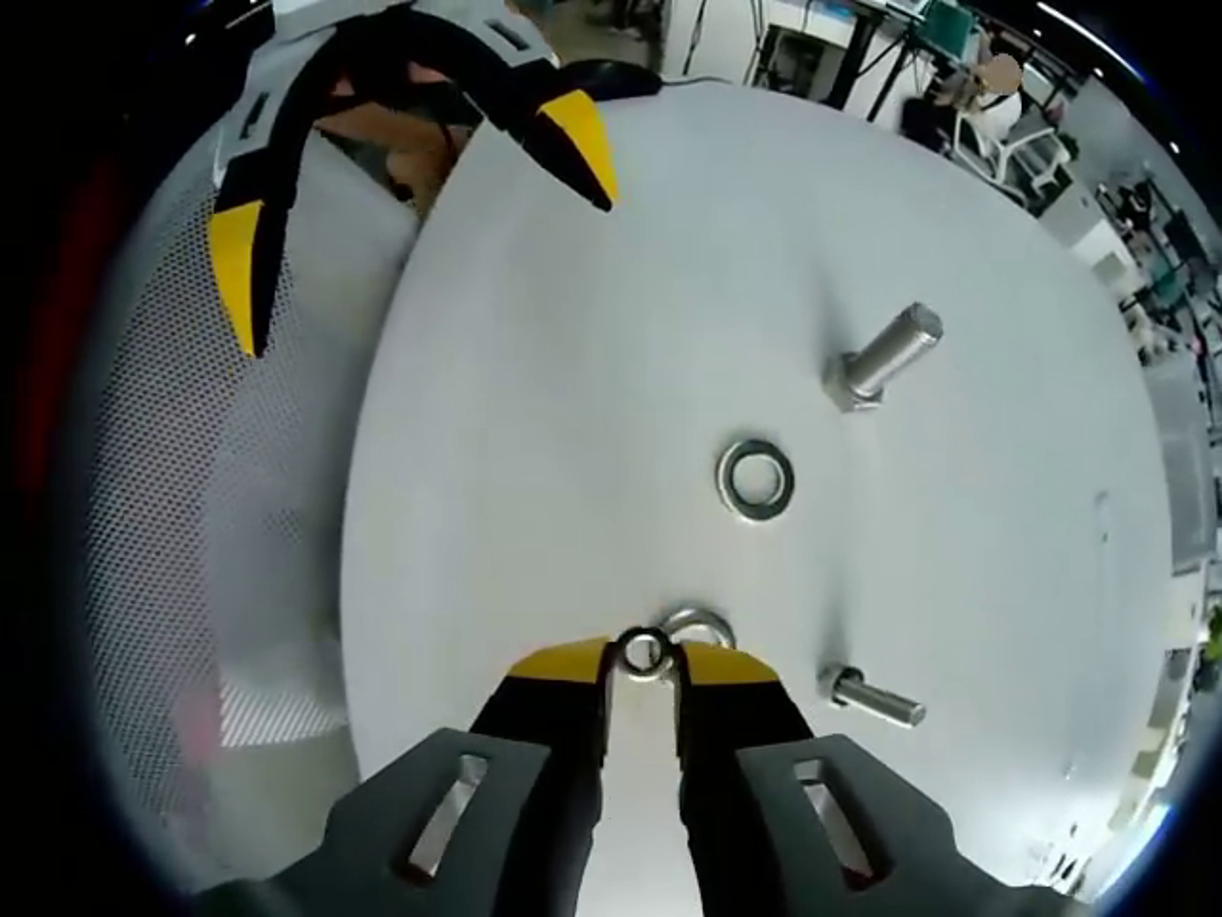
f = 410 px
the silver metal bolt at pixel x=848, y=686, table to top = 0.057 m
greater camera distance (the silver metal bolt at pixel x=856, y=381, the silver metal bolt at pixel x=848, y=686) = The silver metal bolt at pixel x=856, y=381
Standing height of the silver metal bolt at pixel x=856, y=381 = 0.066 m
